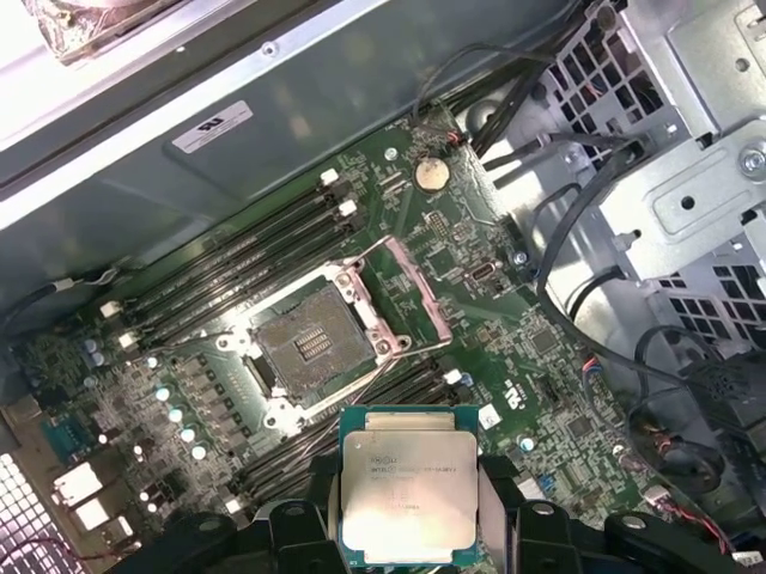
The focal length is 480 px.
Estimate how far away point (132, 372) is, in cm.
29.0
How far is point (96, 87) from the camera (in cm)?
30.7
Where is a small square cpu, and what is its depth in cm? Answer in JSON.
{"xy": [411, 469], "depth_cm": 14.6}
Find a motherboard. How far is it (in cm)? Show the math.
Pixel: (371, 284)
Opposite edges: (126, 518), (538, 306)
Size in the image = sqrt((538 - 126)^2 + (518 - 306)^2) = 463 px
Physical size ≈ 28.2 cm
Depth = focal length * physical size / size in the image = 480 * 28.2 / 463 = 29.2 cm
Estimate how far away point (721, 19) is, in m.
0.210
